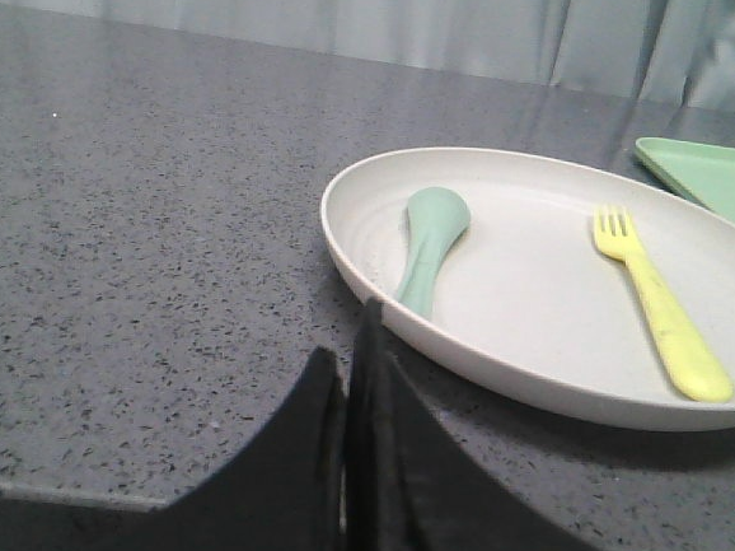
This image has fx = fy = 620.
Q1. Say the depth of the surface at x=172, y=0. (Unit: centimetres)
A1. 69.7 centimetres.

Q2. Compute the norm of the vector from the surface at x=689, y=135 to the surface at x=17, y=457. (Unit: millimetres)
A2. 641 millimetres.

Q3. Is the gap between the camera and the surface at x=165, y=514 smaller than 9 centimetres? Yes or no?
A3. Yes.

